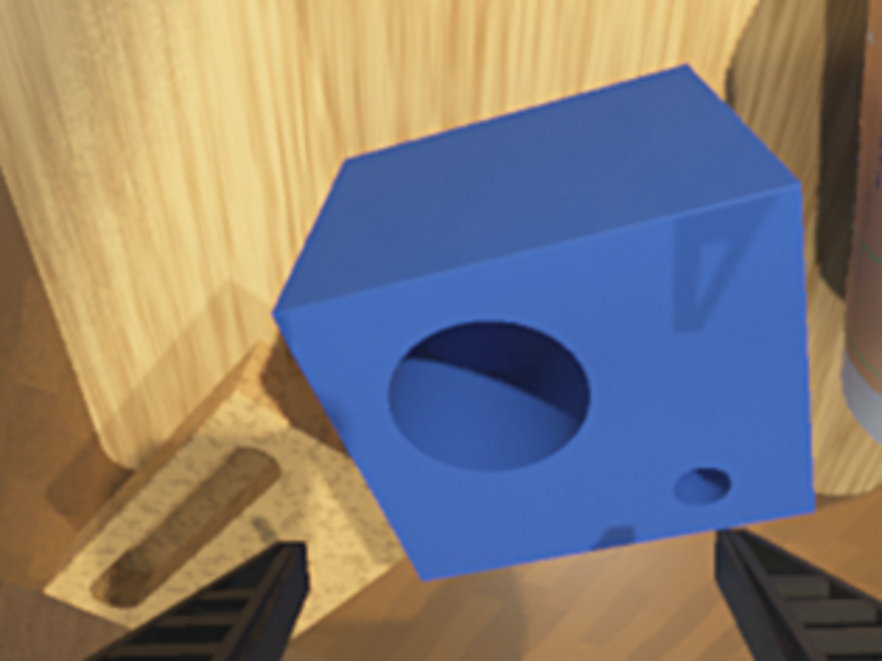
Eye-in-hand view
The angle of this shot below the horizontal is 53 deg.
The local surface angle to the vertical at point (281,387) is 0 deg.
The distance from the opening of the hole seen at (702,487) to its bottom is 0.3 inches.
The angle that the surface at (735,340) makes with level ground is 0 deg.
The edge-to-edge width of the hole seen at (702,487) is 0.5 inches.
